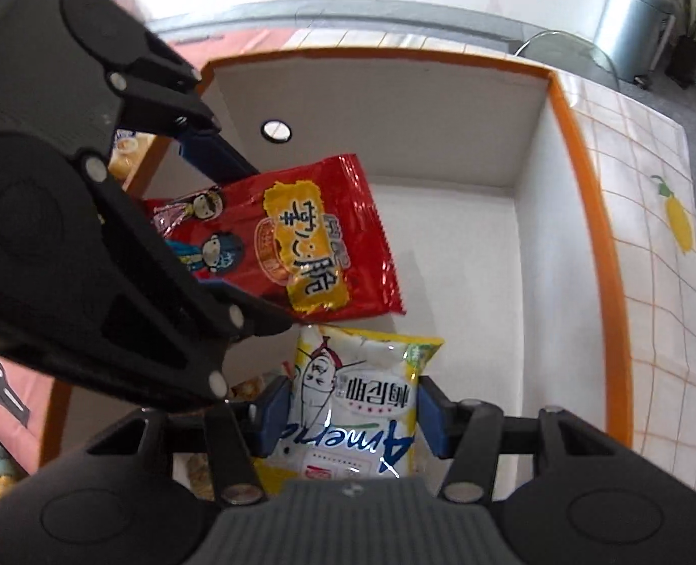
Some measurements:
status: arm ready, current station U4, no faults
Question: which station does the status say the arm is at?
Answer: U4

Question: What's the camera's distance to the spot at pixel x=521, y=149 (inches)? Leave out the unit.
Answer: 9.1

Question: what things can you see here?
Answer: snack packets, a box, black grippers, a tablecloth

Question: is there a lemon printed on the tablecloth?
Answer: yes, on the right side

Question: The spot at pixel x=169, y=539 is how far from the camera (inches)? Leave out the unit.
Answer: 1.7

Question: Is the red packet at x=308, y=243 in excess of 3 inches from the lens? (Y/N)
Answer: Y

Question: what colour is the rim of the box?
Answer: orange

